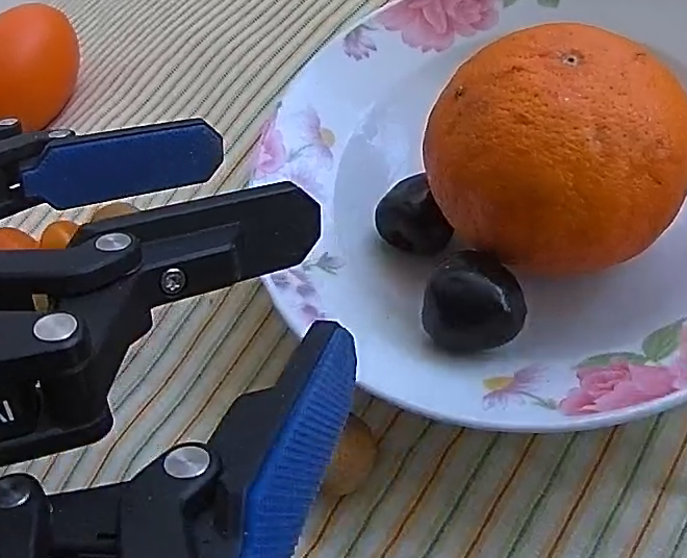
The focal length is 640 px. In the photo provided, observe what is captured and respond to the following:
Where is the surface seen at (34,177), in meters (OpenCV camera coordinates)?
(-0.082, -0.022, 0.153)

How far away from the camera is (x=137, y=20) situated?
34.8 centimetres

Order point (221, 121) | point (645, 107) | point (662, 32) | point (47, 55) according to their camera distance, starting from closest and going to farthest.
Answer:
point (645, 107), point (662, 32), point (221, 121), point (47, 55)

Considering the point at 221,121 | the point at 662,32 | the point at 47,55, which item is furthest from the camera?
the point at 47,55

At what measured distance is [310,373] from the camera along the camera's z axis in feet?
0.326

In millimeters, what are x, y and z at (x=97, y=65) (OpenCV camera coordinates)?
(-146, -112, 333)

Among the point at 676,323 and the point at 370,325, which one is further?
the point at 370,325

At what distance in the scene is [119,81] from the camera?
1.032ft

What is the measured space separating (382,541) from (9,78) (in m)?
0.270

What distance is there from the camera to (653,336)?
145 millimetres

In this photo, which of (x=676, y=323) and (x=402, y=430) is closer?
(x=676, y=323)

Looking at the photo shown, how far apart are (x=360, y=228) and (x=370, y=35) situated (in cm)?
7.7

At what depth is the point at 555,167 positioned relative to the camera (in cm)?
13.4

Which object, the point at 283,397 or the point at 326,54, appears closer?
the point at 283,397

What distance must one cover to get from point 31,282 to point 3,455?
0.095 ft

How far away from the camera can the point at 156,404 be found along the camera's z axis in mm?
206

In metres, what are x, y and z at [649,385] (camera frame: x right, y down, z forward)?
(0.066, 0.026, 0.130)

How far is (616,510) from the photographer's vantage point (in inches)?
5.70

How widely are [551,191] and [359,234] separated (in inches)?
2.89

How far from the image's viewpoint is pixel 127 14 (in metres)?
0.357

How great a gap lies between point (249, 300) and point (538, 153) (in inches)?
4.54

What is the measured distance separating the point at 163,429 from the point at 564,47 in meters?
0.165

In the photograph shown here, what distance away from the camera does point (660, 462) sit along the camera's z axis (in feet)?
0.480
